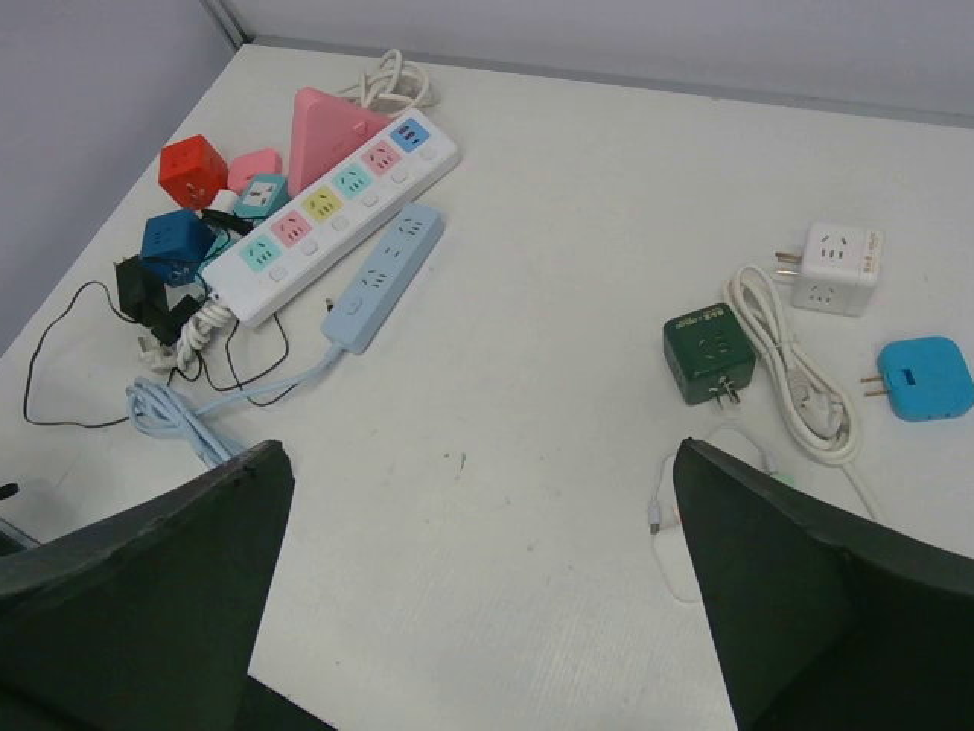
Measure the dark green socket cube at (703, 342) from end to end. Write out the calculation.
Physical size: about 7.3 cm
Edges: (691, 312), (726, 395)
Size in pixels = sqrt((726 - 691)^2 + (395 - 312)^2) = 90 px
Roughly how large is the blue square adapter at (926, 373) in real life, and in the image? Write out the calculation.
Physical size: about 6.5 cm
Edges: (921, 339), (933, 419)
Size in pixels = sqrt((933 - 921)^2 + (419 - 339)^2) = 81 px
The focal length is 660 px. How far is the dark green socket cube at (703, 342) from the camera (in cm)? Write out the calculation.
Depth = focal length * physical size / size in pixels = 660 * 7.3 / 90 = 53.5 cm
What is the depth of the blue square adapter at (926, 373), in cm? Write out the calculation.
Depth = focal length * physical size / size in pixels = 660 * 6.5 / 81 = 53.0 cm
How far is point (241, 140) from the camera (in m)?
0.853
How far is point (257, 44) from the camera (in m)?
0.955
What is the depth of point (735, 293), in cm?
55.7
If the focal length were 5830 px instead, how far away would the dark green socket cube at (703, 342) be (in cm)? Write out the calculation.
Depth = focal length * physical size / size in pixels = 5830 * 7.3 / 90 = 472.9 cm
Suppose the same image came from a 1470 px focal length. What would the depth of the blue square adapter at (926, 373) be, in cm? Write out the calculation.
Depth = focal length * physical size / size in pixels = 1470 * 6.5 / 81 = 118.0 cm
